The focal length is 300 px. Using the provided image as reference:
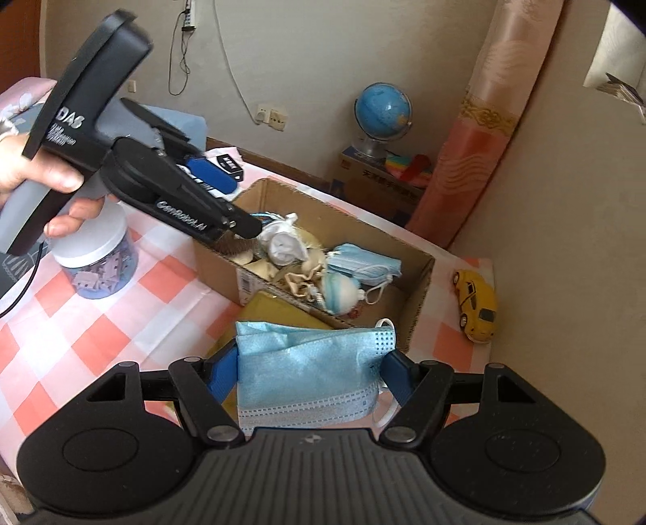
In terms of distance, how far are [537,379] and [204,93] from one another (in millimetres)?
1694

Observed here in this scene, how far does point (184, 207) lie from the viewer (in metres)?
0.154

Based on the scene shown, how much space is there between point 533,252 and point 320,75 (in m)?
1.094

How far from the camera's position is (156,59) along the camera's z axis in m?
1.206

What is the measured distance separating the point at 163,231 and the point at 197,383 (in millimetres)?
347

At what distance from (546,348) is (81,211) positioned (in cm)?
40.6

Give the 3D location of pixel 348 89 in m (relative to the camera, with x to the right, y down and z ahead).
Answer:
(0.137, -0.753, 1.033)

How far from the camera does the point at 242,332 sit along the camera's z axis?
13.2cm

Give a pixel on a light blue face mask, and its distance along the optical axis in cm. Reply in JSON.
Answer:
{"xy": [311, 376], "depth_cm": 12.0}

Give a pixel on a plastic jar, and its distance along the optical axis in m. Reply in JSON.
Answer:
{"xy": [97, 263], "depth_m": 0.249}

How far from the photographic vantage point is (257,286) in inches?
10.50

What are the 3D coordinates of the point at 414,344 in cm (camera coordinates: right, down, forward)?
(11.5, 7.6, 32.4)

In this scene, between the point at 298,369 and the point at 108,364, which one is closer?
the point at 298,369

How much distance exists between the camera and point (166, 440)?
5.0 cm

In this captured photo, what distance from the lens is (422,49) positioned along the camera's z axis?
0.804m

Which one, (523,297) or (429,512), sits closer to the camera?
(429,512)

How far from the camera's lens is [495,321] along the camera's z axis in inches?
13.19

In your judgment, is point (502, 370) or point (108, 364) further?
point (108, 364)

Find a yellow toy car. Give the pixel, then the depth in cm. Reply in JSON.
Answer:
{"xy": [476, 303], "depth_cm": 33.9}

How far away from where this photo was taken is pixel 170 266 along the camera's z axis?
1.090ft
